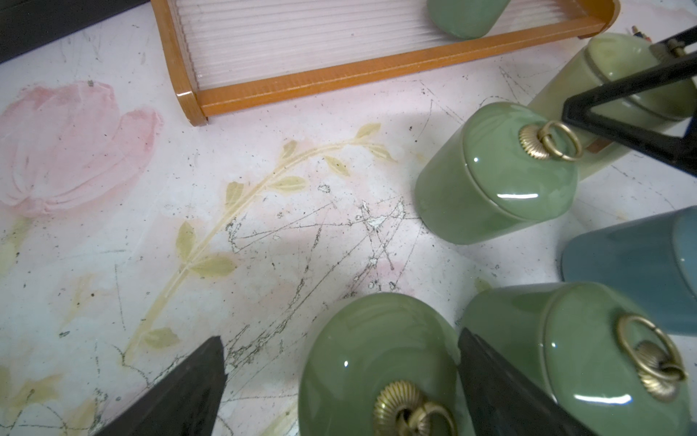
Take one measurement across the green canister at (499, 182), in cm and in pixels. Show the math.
Real size ≈ 7.1 cm
Edge pixels: (477, 111), (515, 230)
Size in pixels = √((515 − 477)² + (230 − 111)²) = 125 px
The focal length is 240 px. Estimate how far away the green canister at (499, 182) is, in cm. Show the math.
Distance from the camera = focal length × real size / size in pixels = 240 × 7.1 / 125 = 13.6 cm
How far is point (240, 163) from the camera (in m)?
0.198
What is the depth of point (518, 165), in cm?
13.3
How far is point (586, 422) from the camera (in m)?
0.100
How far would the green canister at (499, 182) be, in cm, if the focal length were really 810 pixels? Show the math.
Distance from the camera = focal length × real size / size in pixels = 810 × 7.1 / 125 = 46.0 cm
